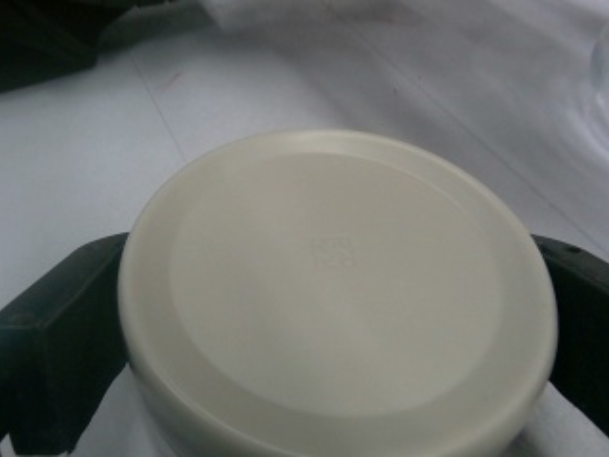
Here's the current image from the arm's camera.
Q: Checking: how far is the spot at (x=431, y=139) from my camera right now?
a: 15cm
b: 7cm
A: a
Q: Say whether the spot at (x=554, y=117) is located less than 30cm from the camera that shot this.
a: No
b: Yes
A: b
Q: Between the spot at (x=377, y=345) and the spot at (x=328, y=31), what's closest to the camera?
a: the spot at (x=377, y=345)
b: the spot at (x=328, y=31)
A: a
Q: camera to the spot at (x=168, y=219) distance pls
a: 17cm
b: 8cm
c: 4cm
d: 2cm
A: b
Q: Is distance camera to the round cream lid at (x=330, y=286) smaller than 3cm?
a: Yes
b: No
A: b
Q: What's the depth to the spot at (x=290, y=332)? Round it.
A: 7cm.
